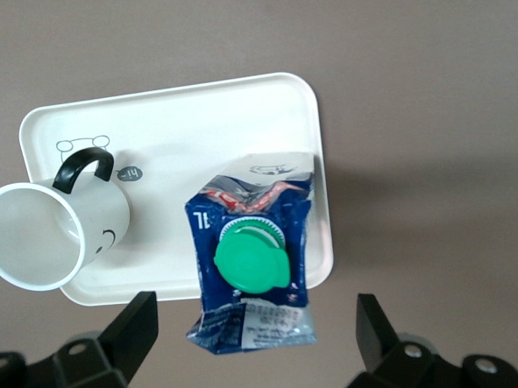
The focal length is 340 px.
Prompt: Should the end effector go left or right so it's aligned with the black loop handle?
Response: left

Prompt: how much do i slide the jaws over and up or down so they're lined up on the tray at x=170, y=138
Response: left: 3.9 inches, up: 3.1 inches

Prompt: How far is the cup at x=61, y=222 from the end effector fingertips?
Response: approx. 10.7 inches

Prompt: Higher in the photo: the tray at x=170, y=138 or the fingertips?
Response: the tray at x=170, y=138

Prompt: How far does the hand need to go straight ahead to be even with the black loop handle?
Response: approx. 4.5 inches

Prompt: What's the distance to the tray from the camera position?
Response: approx. 13.4 inches

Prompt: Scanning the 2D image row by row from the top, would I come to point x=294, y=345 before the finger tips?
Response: no

